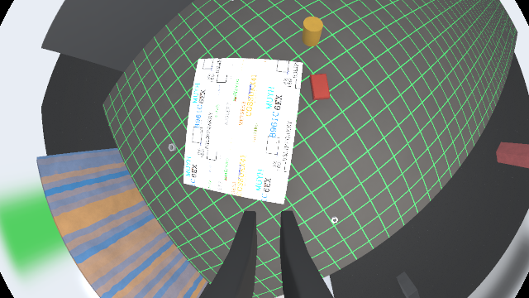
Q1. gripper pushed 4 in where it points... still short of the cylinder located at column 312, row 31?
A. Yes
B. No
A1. A

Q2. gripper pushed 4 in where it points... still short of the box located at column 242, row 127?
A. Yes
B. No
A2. A

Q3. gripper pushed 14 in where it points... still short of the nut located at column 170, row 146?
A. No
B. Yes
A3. A

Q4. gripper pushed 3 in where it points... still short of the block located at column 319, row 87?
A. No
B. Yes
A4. B

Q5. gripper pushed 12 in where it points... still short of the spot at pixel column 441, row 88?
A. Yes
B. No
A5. B

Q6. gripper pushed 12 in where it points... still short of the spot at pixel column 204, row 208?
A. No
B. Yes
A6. A

